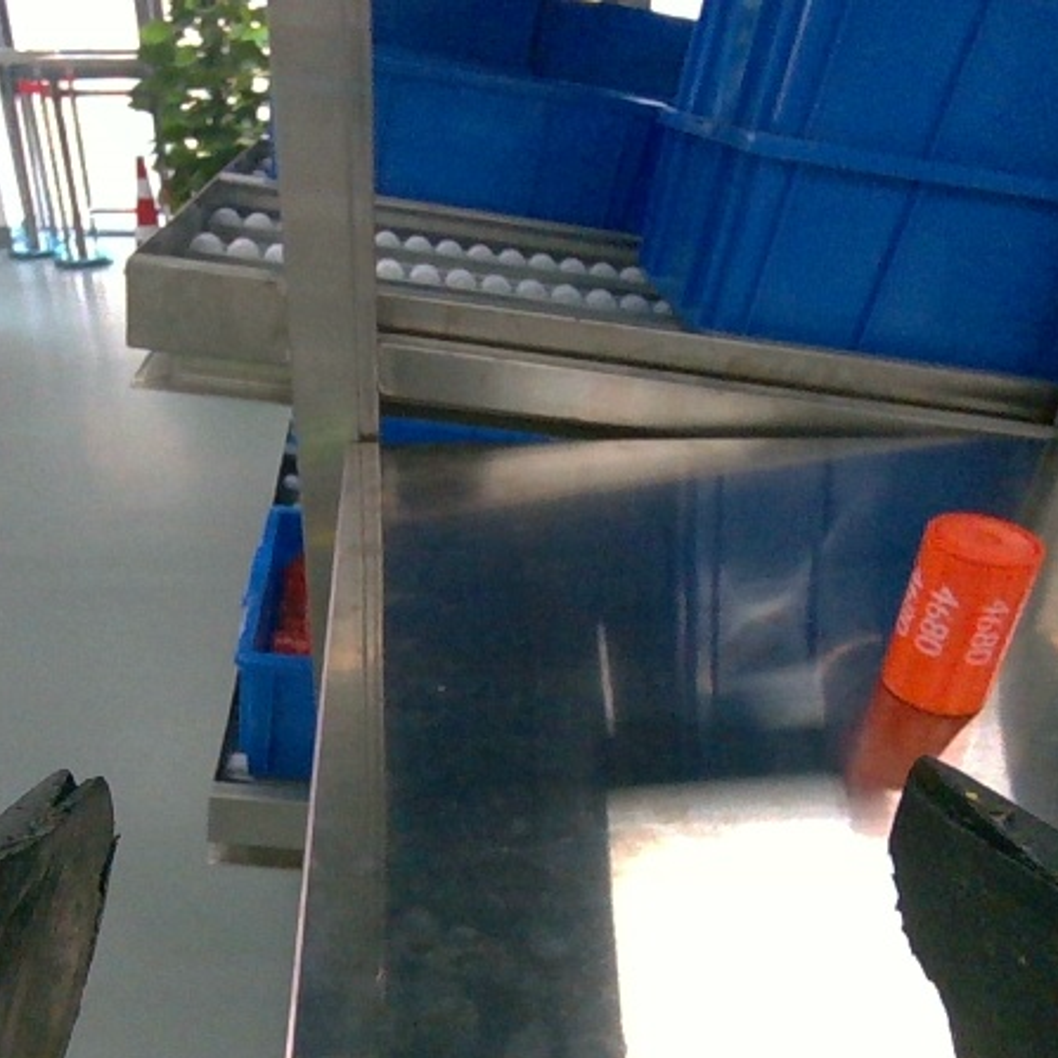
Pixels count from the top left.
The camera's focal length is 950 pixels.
Work out how long the round orange capacitor at 976,562 is.
Answer:
about 9.3 centimetres
How much distance separates the camera from the round orange capacitor at 976,562?
Answer:
about 40.1 centimetres
